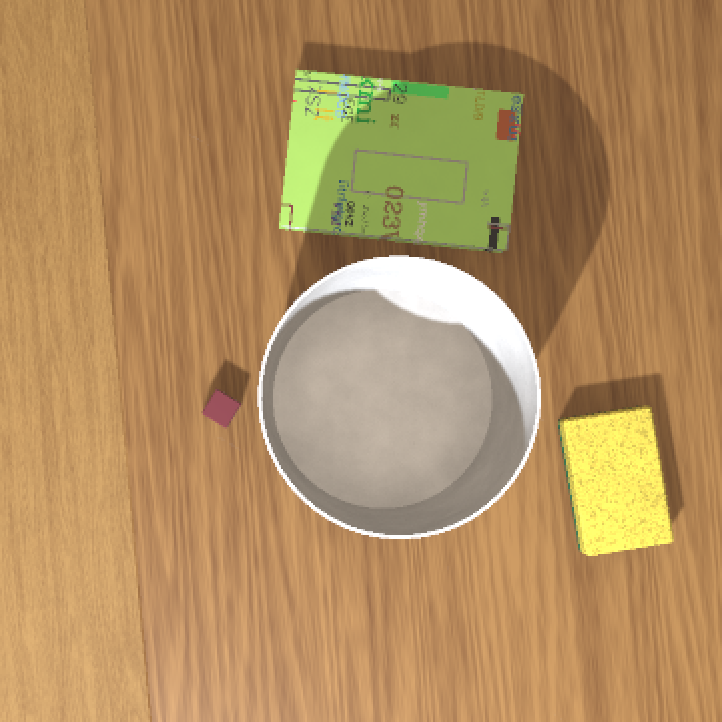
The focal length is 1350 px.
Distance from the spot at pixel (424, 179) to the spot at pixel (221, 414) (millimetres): 238
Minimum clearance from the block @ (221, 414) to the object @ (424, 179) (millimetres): 135
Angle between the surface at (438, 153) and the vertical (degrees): 90
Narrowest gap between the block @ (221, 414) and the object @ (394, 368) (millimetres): 19
